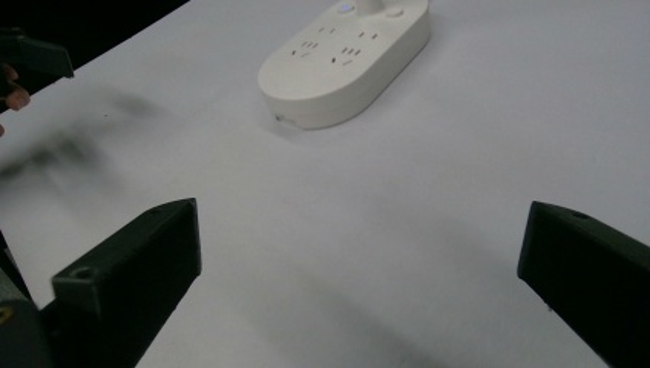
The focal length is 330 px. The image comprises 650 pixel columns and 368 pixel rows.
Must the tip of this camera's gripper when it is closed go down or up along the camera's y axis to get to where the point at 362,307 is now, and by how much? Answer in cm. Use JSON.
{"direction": "down", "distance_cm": 5.3}

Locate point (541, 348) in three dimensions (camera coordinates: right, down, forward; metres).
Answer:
(0.089, 0.067, 0.135)

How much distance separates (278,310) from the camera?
0.176 metres

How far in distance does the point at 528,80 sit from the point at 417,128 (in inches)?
3.33

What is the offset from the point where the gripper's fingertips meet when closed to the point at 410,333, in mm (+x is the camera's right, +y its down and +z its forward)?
(31, 60, 39)

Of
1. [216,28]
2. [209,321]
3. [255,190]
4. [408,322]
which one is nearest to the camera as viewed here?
[408,322]

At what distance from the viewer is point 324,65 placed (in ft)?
0.837

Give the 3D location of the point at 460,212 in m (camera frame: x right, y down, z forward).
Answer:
(0.075, 0.015, 0.182)

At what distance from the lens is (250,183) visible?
241 mm

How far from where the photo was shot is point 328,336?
16.1cm

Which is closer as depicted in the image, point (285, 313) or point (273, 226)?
point (285, 313)

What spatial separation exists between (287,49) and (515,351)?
26.4 cm

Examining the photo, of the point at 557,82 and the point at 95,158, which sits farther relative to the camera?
the point at 95,158

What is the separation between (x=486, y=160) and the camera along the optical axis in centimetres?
19.9

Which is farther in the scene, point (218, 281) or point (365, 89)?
point (365, 89)

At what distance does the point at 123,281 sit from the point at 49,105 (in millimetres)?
513

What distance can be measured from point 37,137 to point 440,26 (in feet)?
1.504

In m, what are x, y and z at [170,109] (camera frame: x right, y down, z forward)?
(-0.157, -0.077, 0.340)

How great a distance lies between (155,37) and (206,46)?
0.438 feet

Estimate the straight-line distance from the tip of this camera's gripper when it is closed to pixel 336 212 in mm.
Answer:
93

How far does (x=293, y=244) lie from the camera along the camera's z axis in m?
0.199

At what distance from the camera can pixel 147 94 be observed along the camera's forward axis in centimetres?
37.8

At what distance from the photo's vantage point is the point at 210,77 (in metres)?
0.361

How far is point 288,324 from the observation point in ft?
0.556

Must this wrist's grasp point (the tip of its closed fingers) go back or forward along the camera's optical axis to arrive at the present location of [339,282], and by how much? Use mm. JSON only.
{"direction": "forward", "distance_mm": 64}

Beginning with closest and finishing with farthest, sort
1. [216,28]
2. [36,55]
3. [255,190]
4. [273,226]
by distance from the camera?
[273,226] < [255,190] < [36,55] < [216,28]

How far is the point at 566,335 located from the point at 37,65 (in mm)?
402
